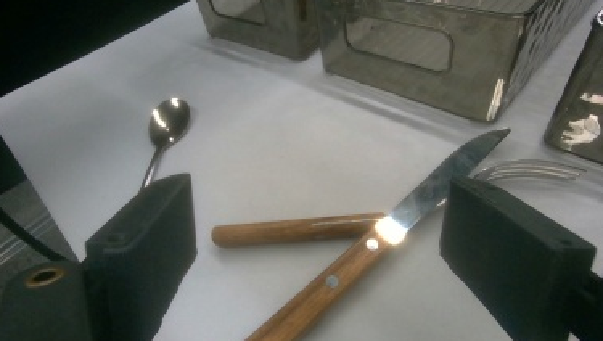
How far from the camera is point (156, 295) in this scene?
0.07 metres

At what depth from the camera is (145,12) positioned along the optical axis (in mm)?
1035

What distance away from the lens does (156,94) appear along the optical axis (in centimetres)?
34.1

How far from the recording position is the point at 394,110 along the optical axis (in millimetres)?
269

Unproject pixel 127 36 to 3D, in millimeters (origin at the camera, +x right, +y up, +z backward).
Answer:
(-231, 179, -452)

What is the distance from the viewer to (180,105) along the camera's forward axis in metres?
0.30

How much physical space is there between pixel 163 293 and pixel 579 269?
0.271 feet

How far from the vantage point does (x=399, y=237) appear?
18.0 centimetres

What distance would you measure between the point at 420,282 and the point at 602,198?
11.0cm

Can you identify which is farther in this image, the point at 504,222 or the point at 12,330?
the point at 504,222

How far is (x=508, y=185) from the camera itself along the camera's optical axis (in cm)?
20.7

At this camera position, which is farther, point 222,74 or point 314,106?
point 222,74

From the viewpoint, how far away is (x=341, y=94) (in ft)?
0.96

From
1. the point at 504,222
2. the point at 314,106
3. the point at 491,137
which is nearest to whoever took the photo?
the point at 504,222

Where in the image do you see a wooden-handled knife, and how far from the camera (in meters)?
(364, 256), 0.173 meters

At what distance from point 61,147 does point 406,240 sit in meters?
0.30

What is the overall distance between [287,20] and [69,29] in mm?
953

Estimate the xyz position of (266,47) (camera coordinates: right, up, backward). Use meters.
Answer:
(-0.036, 0.126, -0.355)

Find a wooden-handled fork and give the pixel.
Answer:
[299,229]
